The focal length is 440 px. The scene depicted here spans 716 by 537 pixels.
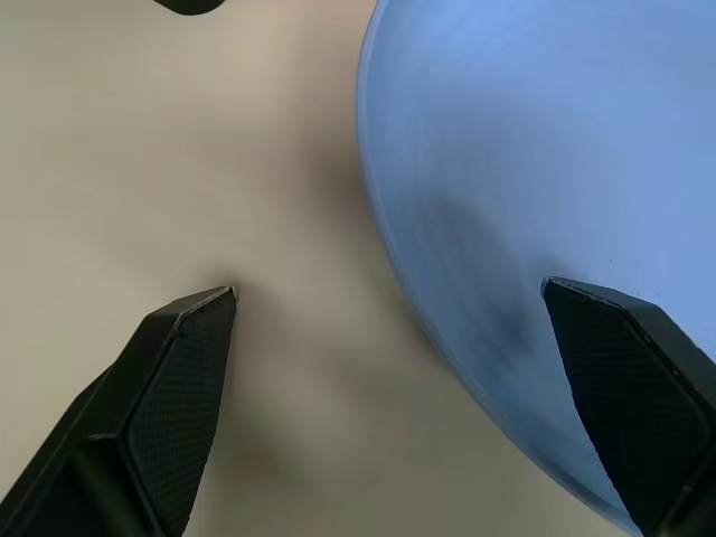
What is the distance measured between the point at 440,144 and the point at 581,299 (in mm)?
49

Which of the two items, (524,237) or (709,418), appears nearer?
(709,418)

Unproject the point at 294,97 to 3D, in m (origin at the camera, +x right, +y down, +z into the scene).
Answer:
(-0.016, -0.049, 0.124)

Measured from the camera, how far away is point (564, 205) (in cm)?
11.6

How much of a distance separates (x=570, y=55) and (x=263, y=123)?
3.55 inches

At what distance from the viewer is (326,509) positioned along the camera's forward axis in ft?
0.301

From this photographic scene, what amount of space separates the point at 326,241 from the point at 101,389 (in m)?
0.064

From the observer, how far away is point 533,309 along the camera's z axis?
104mm

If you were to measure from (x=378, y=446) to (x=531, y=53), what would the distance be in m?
0.113

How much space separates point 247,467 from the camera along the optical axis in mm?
93

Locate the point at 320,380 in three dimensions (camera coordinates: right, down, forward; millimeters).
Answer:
(-7, 26, 102)

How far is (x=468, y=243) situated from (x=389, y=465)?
54 millimetres

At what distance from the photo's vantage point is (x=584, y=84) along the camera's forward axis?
12.5cm

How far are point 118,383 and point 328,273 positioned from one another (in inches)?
2.28

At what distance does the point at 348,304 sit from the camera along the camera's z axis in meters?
0.109

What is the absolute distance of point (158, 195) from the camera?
11.2 cm

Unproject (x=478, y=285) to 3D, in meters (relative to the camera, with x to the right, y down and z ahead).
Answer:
(0.029, 0.004, 0.102)

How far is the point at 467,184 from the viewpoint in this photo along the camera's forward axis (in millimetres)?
109

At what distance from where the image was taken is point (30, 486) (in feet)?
0.177

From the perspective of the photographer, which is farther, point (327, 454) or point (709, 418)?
point (327, 454)
